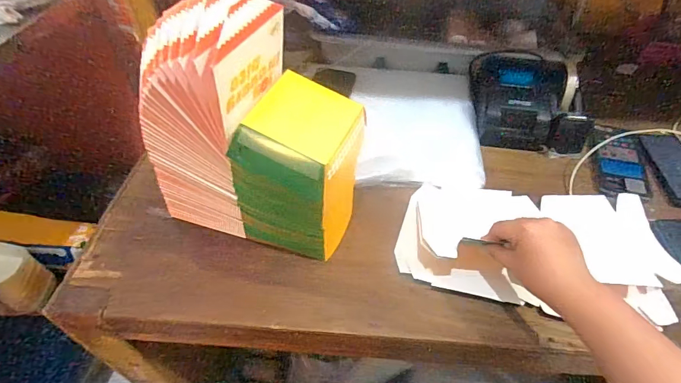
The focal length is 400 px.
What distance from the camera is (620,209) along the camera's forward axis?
0.530 metres

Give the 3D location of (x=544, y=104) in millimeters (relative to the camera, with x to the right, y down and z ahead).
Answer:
(337, -144, 632)

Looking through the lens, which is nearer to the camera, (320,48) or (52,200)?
(320,48)

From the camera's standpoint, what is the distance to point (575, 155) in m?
0.621

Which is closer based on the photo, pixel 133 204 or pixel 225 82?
pixel 225 82

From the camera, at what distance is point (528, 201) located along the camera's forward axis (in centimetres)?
56.0

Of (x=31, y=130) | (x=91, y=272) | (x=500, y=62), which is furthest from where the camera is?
(x=31, y=130)

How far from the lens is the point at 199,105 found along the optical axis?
388 millimetres

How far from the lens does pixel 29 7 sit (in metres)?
0.834

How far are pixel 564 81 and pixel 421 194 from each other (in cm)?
31.3

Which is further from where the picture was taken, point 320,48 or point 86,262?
point 320,48

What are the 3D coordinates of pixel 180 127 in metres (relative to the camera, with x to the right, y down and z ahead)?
(-0.156, -0.064, 0.427)

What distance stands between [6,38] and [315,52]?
552 millimetres

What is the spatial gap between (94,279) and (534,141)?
651mm

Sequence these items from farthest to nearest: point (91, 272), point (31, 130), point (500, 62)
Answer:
point (31, 130)
point (500, 62)
point (91, 272)

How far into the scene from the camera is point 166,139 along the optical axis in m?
0.450

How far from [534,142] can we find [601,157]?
0.348ft

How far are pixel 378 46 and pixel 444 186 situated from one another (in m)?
0.336

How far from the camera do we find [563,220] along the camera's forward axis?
0.537m

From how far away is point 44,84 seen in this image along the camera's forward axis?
36.07 inches

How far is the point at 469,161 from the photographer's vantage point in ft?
1.986

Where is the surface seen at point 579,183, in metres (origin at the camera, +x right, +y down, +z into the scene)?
(0.374, -0.012, 0.589)

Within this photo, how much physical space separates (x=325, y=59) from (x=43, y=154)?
0.691 metres
